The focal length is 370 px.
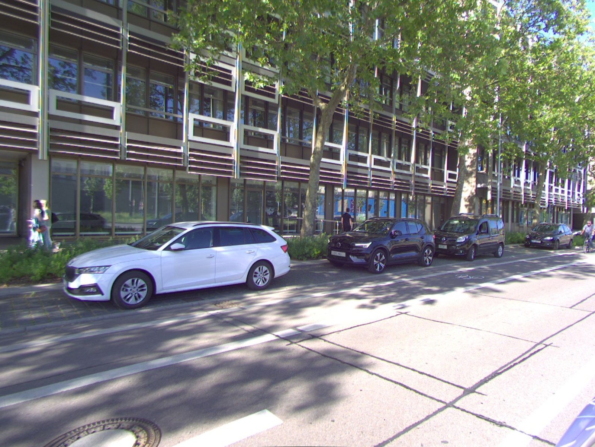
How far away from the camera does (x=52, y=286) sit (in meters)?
7.57

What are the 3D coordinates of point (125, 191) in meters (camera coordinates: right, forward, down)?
(-10.63, 23.07, -1.93)

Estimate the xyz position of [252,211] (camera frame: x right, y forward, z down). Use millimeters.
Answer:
(-3479, 28985, -926)

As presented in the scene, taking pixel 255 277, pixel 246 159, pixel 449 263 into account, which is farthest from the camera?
pixel 246 159

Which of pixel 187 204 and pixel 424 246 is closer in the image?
pixel 424 246

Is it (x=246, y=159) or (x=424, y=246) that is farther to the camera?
(x=246, y=159)

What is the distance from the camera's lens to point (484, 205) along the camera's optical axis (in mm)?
31776

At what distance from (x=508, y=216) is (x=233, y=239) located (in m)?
35.3

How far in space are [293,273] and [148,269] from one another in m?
4.51

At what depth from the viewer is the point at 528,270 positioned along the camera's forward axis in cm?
1164

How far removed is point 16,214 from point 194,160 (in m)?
7.55

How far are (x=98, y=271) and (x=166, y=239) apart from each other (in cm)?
130

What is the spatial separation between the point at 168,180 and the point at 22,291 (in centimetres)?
1379

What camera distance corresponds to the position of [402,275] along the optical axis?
10.7 metres

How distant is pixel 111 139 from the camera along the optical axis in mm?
14934

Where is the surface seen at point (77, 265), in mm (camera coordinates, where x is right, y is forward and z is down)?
(-3793, 6450, 685)

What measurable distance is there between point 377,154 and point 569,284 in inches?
794

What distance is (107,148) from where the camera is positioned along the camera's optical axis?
45.5 feet

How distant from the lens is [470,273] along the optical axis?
1091 centimetres

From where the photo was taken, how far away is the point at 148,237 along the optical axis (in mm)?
7951

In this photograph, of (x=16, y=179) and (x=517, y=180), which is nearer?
(x=16, y=179)

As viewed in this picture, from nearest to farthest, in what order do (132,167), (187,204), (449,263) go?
(449,263), (132,167), (187,204)

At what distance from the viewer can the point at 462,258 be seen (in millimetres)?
14771
